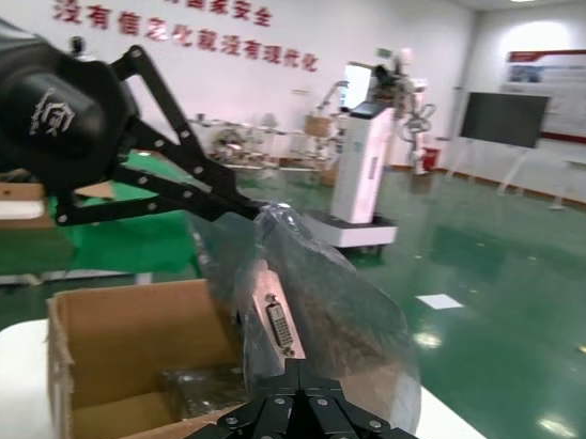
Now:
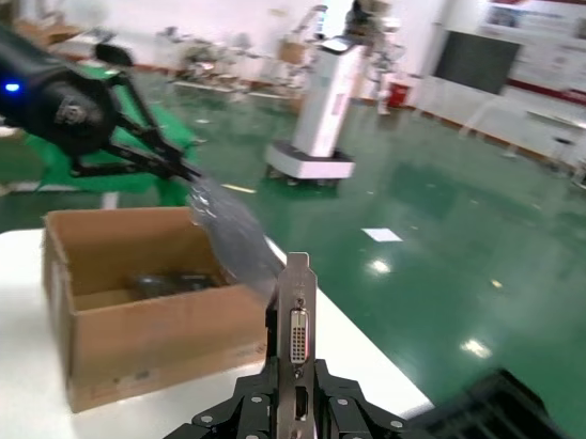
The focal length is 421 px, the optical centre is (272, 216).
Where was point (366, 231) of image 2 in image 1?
[421, 298]
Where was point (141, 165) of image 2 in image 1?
[172, 198]
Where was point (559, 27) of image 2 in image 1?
[584, 77]
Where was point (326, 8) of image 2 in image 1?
[348, 82]
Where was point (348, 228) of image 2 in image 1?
[400, 296]
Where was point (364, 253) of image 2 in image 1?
[423, 323]
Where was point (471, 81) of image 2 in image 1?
[501, 138]
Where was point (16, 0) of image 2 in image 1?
hidden
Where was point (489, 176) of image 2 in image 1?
[540, 231]
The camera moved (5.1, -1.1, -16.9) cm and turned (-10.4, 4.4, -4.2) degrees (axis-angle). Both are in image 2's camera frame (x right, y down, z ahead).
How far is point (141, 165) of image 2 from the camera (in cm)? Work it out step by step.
Match in image 1: (172, 198)
Lens distortion: small
Corrected for the turn = (172, 198) rotated by (10.4, -4.4, 4.2) degrees = (138, 110)
Disparity in y = 110 - 165 = -55 px
Pixels from centre = 110 - 216 = -106 px
Depth = (focal length * move down - pixels from centre * move ahead) / disparity = (421 * (-1.1) - (-106) * (-16.9)) / (-55) = (-463.1 - 1791.4) / (-55) = -2254.5 / (-55) = 41.0 cm
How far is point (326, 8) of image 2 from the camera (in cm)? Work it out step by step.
Match in image 1: (348, 82)
Lens distortion: small
Corrected for the turn = (348, 82) rotated by (10.4, -4.4, 4.2) degrees = (333, -1)
Disparity in y = -1 - 8 = -9 px, too small to triangulate
Depth ~ 677.6 cm
